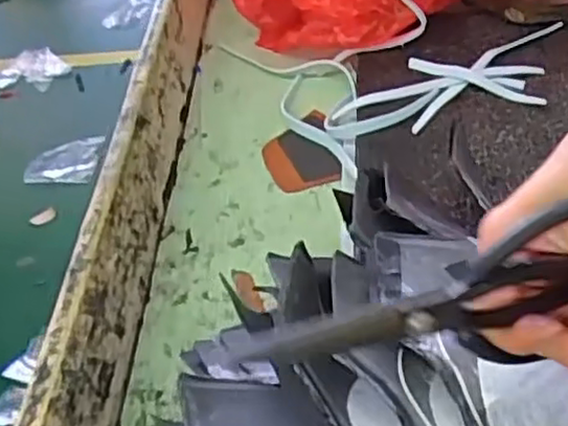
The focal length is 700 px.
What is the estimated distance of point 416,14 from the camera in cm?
68.5

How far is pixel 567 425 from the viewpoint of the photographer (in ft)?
1.12

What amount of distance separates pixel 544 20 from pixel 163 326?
1.535ft

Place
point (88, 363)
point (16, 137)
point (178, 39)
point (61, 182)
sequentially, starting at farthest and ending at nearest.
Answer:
point (16, 137) → point (61, 182) → point (178, 39) → point (88, 363)

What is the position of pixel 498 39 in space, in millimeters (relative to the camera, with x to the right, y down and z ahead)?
(219, -179, 686)

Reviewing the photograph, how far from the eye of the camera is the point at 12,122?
2020 mm

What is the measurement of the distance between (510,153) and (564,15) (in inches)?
7.92

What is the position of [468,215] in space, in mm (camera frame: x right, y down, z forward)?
(153, 3, 571)

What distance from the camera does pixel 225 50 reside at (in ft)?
2.63

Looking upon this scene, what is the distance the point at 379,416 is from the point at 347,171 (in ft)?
0.96

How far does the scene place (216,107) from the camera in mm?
753

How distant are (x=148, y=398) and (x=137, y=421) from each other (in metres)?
0.02

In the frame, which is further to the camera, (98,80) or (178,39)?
(98,80)

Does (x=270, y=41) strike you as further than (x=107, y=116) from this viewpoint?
No

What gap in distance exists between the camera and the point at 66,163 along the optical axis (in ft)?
6.01

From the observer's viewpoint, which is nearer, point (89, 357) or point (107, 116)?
point (89, 357)

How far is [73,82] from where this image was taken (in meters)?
2.02

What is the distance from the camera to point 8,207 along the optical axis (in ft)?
5.92

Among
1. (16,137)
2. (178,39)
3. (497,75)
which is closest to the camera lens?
(497,75)

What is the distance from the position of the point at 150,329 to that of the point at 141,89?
0.20 meters

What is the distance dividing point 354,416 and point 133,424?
22.9 cm

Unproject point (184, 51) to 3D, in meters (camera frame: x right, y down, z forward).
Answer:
(-0.098, -0.169, 0.763)

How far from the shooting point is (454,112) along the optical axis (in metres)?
0.64
